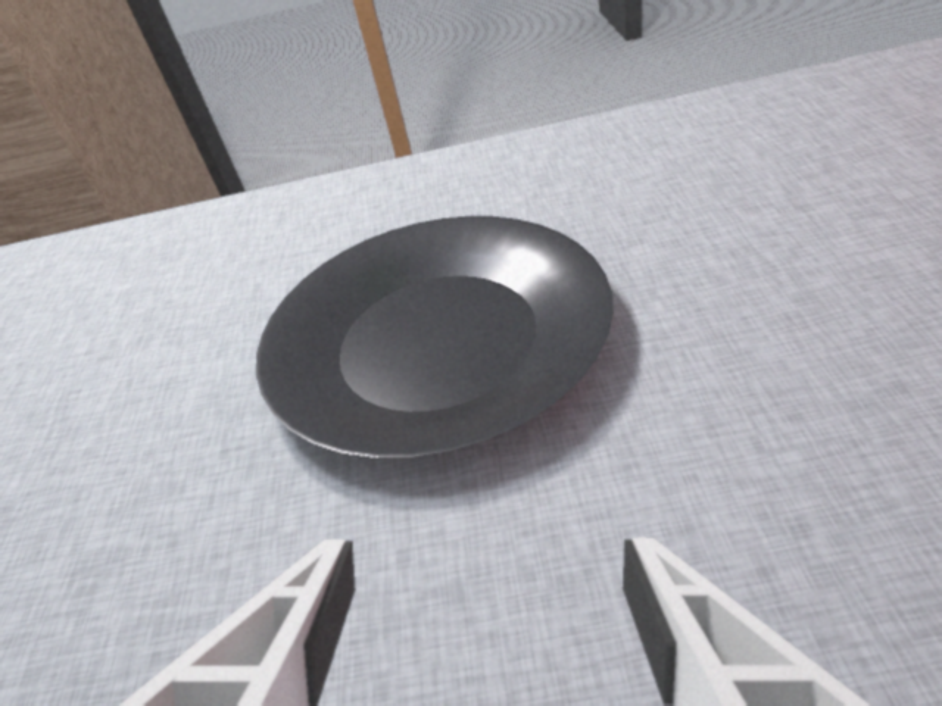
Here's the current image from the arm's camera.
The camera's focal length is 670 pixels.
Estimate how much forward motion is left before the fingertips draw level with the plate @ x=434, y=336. roughly 10.8 in
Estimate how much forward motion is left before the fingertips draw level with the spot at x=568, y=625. roughly 4.1 in
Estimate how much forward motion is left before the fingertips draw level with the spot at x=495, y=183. roughly 17.3 in
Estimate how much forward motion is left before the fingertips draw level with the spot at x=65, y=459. roughly 9.3 in
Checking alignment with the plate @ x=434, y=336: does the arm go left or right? left
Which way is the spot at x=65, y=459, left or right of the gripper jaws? left
